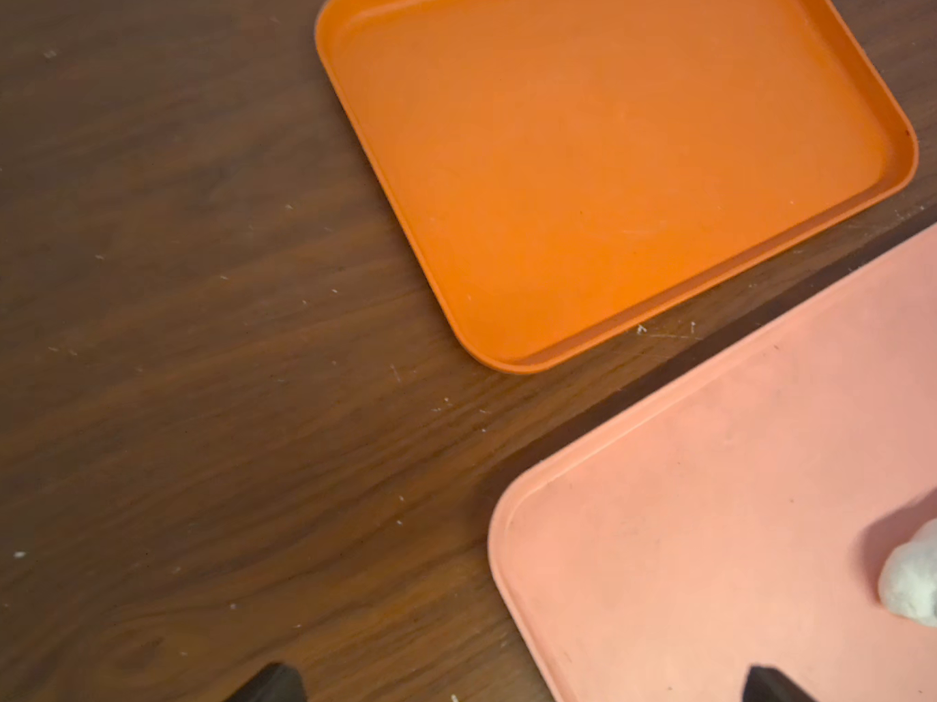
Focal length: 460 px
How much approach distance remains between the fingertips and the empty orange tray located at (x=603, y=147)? Something like 23.2 cm.
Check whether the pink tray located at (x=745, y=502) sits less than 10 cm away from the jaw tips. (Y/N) N
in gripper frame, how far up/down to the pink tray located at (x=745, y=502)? It's 6.5 cm down in the gripper's frame.
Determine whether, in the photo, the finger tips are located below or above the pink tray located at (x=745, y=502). The finger tips appear below the pink tray located at (x=745, y=502) in the photo.
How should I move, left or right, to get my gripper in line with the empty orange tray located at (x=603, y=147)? Pretty sure it's right.
